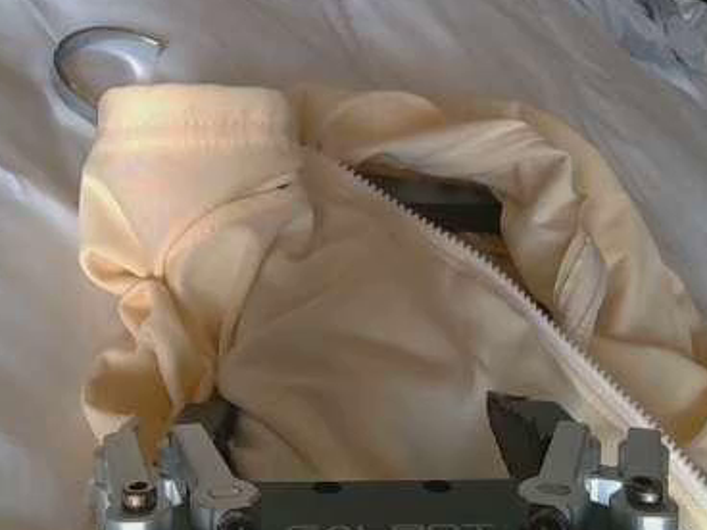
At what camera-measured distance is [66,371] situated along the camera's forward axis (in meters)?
0.204

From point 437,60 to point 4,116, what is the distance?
362mm

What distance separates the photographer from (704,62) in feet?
3.717

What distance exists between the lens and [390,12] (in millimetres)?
542

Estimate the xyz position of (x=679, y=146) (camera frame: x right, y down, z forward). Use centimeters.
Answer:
(34.9, -12.7, 81.9)

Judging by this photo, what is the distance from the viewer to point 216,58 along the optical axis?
1.126ft

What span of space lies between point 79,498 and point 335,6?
0.396 m

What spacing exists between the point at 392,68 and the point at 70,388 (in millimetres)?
364

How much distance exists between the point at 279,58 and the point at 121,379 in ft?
0.776

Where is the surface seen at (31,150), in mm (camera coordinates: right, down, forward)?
(-105, -37, 241)

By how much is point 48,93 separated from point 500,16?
50.7 cm

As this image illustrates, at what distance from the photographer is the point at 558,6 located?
0.929 m

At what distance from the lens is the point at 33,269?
21.5 cm

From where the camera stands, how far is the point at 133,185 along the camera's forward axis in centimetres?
22.5

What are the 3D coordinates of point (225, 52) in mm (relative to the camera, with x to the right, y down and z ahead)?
(-60, -100, 352)

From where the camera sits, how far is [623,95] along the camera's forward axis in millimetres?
807

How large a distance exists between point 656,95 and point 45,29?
839 mm

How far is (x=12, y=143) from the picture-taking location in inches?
9.40
